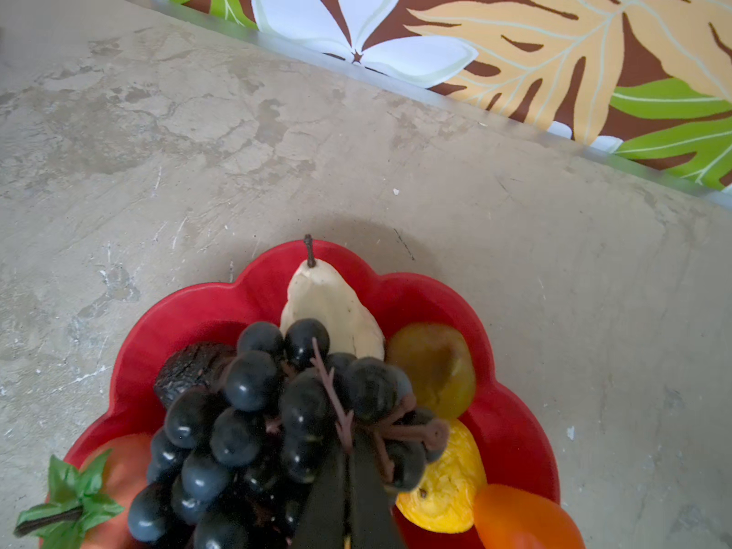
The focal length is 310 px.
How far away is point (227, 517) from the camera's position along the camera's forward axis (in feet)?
0.31

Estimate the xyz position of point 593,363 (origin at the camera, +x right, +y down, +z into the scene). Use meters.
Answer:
(0.171, 0.062, 0.248)

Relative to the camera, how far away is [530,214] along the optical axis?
0.918 ft

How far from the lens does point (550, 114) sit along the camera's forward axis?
322 millimetres

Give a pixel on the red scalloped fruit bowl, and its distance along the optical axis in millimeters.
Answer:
(518, 428), 182 millimeters

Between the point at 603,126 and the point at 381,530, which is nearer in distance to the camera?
the point at 381,530

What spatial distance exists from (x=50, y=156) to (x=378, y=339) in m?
0.31

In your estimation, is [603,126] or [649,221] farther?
[603,126]

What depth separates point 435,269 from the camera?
0.832ft

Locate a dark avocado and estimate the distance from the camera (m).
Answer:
(189, 366), 0.160 m

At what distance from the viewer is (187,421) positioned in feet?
0.33

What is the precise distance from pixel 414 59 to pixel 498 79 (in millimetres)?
83

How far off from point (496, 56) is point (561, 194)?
0.13m

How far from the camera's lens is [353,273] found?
0.19 meters

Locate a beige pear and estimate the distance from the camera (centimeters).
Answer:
[328, 304], 15.7 centimeters

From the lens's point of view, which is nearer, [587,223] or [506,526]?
[506,526]

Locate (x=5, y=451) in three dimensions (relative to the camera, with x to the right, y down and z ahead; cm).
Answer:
(-23.2, 10.6, 18.2)

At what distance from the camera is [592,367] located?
247mm

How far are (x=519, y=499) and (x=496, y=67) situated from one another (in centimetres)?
31.8

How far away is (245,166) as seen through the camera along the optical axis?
259 mm
